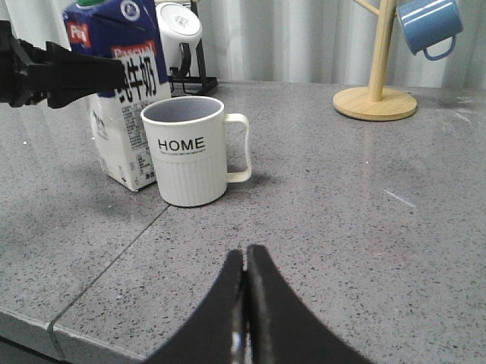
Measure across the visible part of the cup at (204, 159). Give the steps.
True size ≈ 11.4 cm
Endpoints: (188, 96), (215, 200)
Size in the image = √((215 - 188)² + (200 - 96)²) = 107 px
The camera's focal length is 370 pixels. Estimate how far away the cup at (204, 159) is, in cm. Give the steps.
Depth = focal length × true size / size in the image = 370 × 11.4 / 107 = 39.4 cm
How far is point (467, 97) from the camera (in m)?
0.63
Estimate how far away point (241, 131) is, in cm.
56.6
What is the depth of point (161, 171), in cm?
38.1
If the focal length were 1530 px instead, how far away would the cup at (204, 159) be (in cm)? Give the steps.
Depth = focal length × true size / size in the image = 1530 × 11.4 / 107 = 163.0 cm
